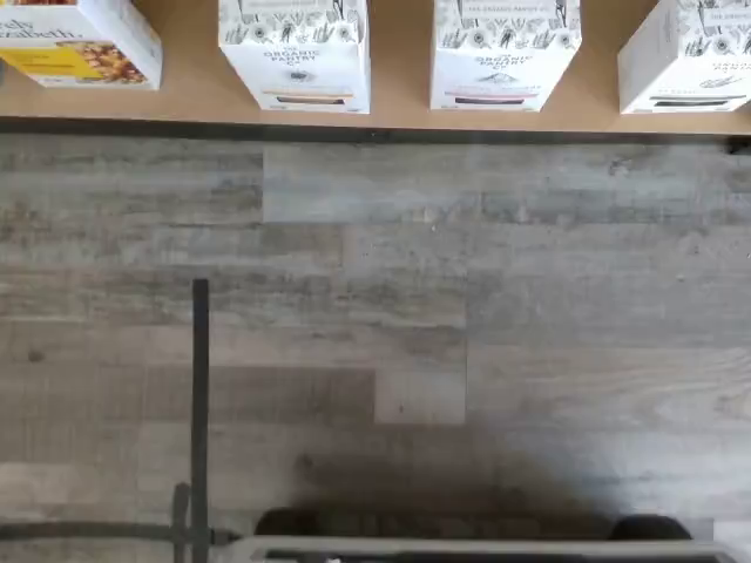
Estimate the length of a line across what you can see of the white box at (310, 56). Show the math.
Real span ≈ 12.6 cm
Edges: (227, 56), (369, 56)
Span in the image = 369 − 227 = 142 px
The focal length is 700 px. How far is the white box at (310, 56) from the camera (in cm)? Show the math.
Distance = focal length × real span / span in the image = 700 × 12.6 / 142 = 62.1 cm
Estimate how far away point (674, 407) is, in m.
0.824
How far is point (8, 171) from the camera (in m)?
0.866
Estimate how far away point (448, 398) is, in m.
0.832
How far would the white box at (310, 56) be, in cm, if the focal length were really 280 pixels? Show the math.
Distance = focal length × real span / span in the image = 280 × 12.6 / 142 = 24.8 cm
